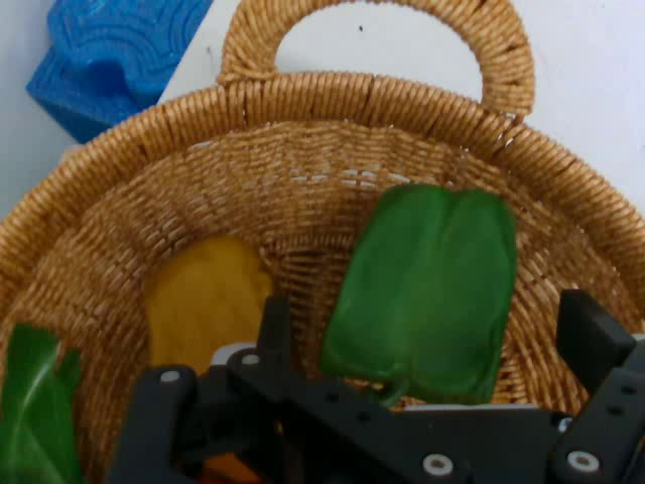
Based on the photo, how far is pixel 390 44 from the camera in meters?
0.309

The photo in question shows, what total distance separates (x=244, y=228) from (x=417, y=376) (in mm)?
102

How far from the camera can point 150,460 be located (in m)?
0.103

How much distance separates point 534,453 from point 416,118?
0.143 metres

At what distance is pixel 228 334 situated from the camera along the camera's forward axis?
22.1 cm

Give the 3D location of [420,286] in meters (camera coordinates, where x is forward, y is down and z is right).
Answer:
(0.192, 0.014, 0.031)

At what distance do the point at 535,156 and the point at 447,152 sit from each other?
3.2 centimetres

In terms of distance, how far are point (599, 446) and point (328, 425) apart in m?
0.044

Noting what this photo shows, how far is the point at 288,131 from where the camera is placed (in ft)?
0.763

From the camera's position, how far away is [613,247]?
0.212 meters

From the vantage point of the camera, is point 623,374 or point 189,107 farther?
point 189,107

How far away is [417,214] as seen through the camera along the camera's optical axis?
201mm

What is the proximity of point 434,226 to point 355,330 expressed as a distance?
0.139 ft

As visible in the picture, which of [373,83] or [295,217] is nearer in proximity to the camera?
[373,83]

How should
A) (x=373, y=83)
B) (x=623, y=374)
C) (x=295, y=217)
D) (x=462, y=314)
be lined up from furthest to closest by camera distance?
(x=295, y=217) > (x=373, y=83) > (x=462, y=314) > (x=623, y=374)

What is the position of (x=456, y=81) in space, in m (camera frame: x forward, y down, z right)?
(0.302, -0.079, 0.065)

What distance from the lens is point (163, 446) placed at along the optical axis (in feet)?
0.348

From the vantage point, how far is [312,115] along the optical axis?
0.749 ft

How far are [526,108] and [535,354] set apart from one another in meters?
0.097

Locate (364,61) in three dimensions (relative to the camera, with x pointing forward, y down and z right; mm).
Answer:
(308, -91, 21)

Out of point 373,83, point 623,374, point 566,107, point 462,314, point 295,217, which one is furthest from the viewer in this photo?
point 566,107

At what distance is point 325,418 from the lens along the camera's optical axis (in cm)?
11.0

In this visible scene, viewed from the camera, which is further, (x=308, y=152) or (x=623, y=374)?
(x=308, y=152)
